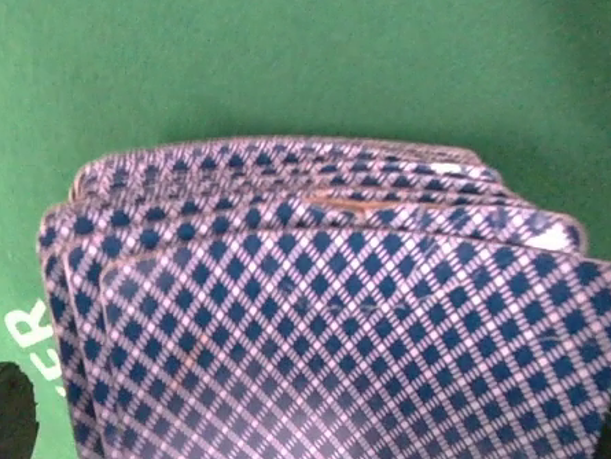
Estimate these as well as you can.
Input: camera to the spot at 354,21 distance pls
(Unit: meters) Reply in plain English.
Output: The camera sees the spot at 354,21 at a depth of 0.081 m.
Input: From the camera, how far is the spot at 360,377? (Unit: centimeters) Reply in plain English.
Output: From where the picture was taken, the spot at 360,377 is about 6.9 cm away.
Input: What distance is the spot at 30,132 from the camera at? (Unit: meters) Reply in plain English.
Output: Seen from the camera, the spot at 30,132 lies at a depth of 0.089 m.
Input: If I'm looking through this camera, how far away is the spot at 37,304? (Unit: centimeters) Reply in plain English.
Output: Along the camera's viewing axis, the spot at 37,304 is 10.2 cm out.
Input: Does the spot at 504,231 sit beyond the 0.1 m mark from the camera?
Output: no
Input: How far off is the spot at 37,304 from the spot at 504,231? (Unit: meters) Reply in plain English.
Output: A straight line from the spot at 504,231 to the spot at 37,304 would be 0.086 m long.
